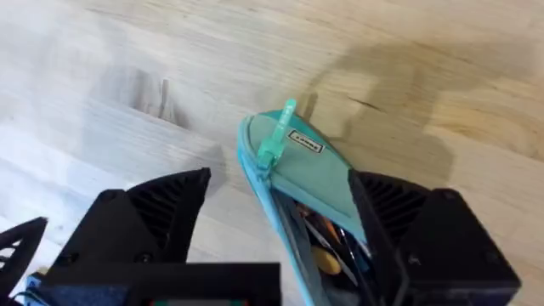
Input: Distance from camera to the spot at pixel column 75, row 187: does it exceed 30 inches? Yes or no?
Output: no
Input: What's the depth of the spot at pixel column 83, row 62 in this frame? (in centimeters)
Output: 37.5 centimeters
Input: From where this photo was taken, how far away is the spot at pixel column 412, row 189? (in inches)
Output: 5.1 inches
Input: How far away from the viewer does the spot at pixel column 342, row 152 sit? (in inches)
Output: 12.5 inches
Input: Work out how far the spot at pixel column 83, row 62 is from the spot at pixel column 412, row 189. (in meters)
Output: 0.397 meters
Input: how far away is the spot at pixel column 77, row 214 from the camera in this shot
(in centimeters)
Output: 41.9 centimeters
